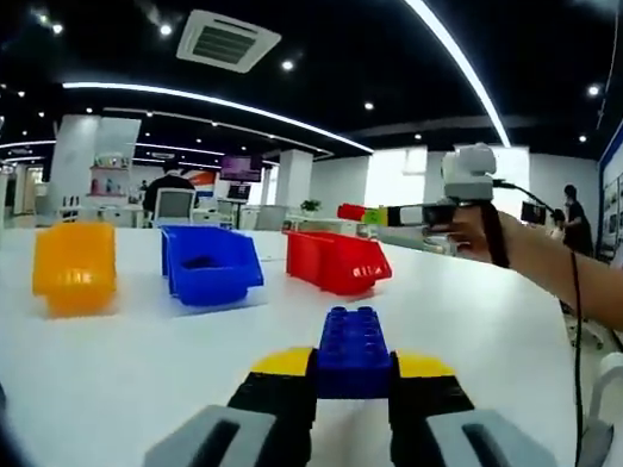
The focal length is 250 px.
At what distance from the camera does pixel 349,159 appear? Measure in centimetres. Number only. 573.4
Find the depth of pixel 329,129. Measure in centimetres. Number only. 487.8
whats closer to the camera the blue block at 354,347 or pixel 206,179 blue block at 354,347
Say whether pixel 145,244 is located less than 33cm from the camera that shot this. No
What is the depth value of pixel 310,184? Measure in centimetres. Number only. 605.1
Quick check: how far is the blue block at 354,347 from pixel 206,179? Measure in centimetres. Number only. 629.9
